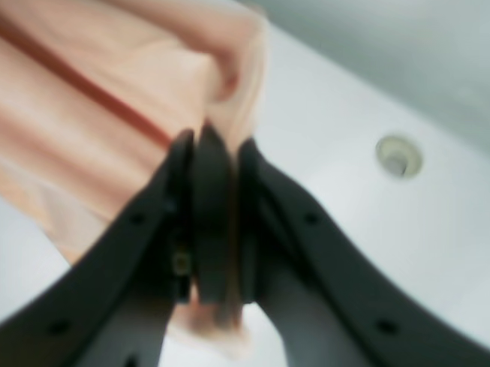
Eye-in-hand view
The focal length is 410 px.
Does the round grommet at pixel <398, 156> fit in 87 millimetres of space side to side?
A. No B. Yes
-> B.
What's the depth of the round grommet at pixel <398, 156> in this frame?
A. 147 millimetres B. 287 millimetres C. 559 millimetres
-> C.
